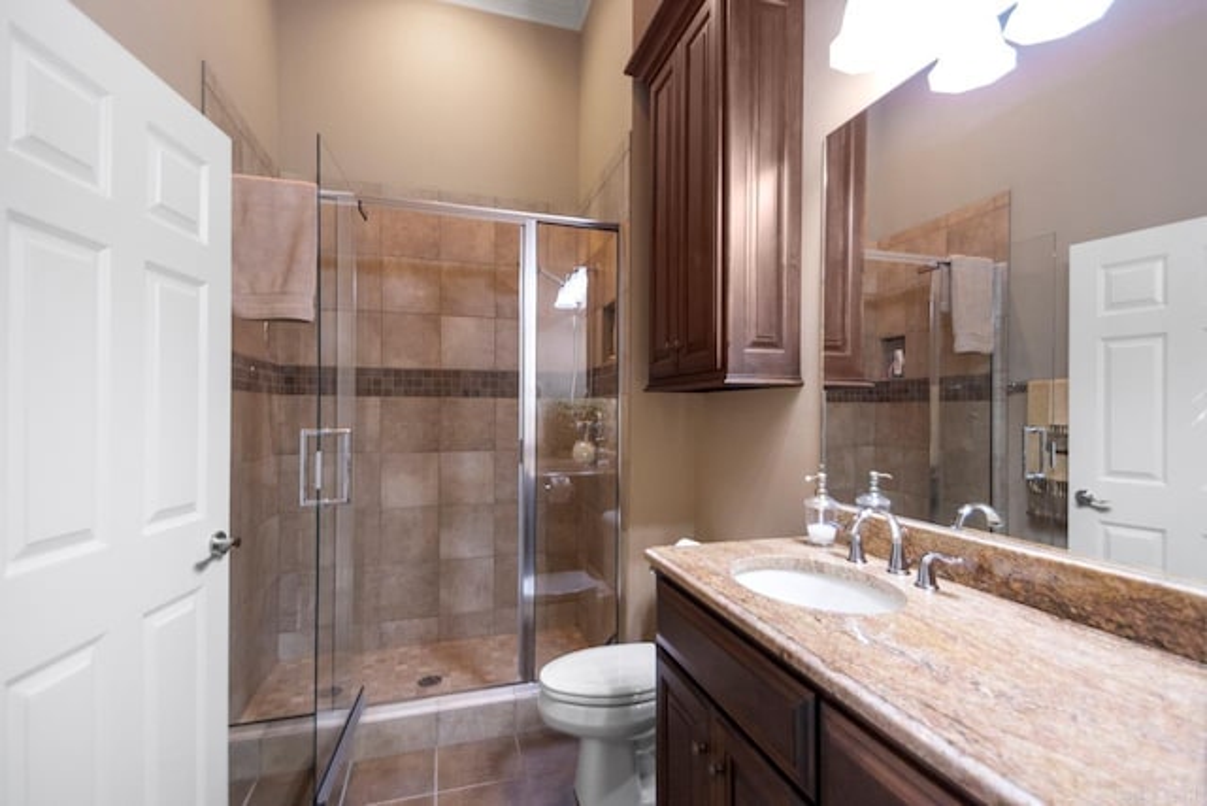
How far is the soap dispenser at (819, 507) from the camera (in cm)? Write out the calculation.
Edges: (822, 467), (826, 547)
True size ≈ 21.7 cm
Apparent size = √((826 - 822)² + (547 - 467)²) = 80 px
Focal length ≈ 510 px
Depth = focal length × true size / apparent size = 510 × 21.7 / 80 = 138.3 cm
